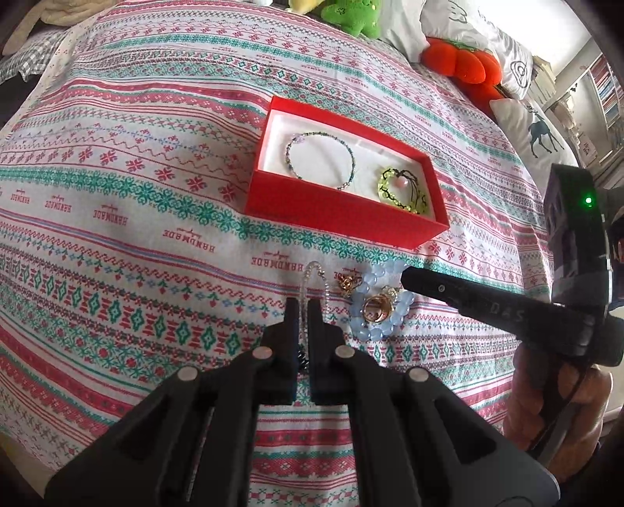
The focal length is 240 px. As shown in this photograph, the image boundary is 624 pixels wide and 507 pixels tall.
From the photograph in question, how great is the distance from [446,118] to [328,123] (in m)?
0.338

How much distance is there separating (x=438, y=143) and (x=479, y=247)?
0.196 m

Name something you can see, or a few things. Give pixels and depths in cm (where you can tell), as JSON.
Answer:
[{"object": "patterned bedspread", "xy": [137, 195], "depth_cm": 14.3}, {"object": "red box", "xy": [339, 211], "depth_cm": 17.7}, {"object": "blue bead bracelet", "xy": [367, 308]}, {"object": "thin bead bracelet", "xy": [320, 160]}, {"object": "green bead bracelet", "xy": [404, 191]}, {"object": "clear bead bracelet", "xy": [320, 272]}]

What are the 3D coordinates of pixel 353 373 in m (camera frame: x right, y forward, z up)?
(0.017, 0.070, -0.042)

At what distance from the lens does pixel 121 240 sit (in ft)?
0.447

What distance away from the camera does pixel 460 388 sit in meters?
0.184

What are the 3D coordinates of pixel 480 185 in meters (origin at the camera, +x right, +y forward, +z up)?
(0.344, 0.358, 0.116)

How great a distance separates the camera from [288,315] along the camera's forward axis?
0.104 m

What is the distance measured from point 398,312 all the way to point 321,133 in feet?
0.572

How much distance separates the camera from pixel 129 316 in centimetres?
12.7

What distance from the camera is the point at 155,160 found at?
0.529 ft

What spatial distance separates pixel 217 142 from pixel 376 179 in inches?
5.69

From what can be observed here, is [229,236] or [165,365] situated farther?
[229,236]

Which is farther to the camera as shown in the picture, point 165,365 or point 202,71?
point 202,71

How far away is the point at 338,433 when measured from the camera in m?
0.134

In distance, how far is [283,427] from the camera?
0.427 ft

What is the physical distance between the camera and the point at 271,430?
0.414 ft

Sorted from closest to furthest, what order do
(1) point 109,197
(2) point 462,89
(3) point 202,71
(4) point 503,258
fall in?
1. (1) point 109,197
2. (3) point 202,71
3. (4) point 503,258
4. (2) point 462,89
